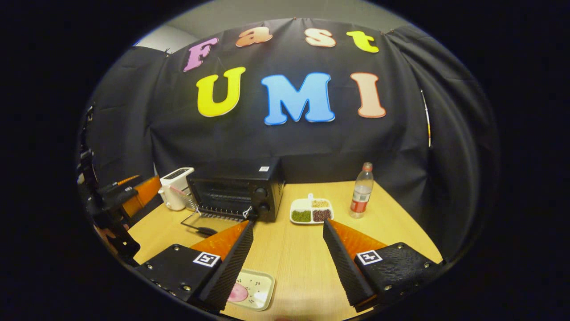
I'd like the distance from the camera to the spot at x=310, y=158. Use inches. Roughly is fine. 26 in
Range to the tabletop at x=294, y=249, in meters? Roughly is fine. 0.34 m
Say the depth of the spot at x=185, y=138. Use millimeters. 687 mm
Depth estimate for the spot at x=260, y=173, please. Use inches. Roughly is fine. 19 in
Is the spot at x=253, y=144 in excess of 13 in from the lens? yes
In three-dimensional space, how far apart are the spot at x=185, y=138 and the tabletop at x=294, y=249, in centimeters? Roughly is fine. 85 cm
